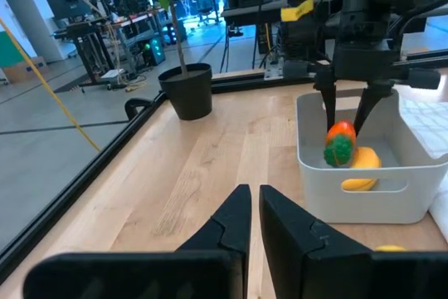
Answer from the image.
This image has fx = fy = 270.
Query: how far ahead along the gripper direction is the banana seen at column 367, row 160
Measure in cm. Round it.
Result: 20cm in the pointing direction.
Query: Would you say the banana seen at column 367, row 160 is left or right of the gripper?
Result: Confirmed: right.
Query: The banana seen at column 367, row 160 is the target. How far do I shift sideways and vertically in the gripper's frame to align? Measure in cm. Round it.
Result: Move 15cm right and 6cm down.
